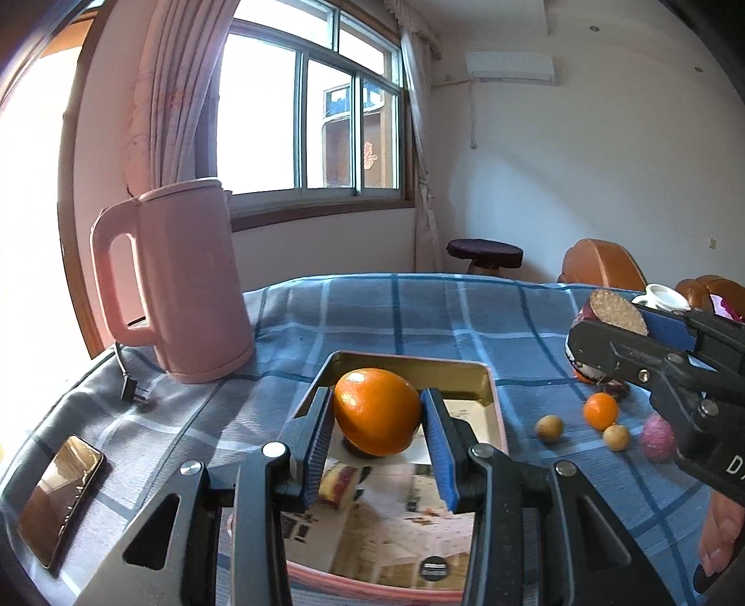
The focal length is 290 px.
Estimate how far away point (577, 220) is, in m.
1.897
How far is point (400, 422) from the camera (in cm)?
10.2
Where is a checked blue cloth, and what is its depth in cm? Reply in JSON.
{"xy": [505, 325], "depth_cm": 39.0}
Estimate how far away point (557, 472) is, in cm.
6.1
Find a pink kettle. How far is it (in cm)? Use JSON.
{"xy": [177, 226], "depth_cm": 23.2}
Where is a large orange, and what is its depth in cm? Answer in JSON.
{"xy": [376, 404], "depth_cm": 10.3}
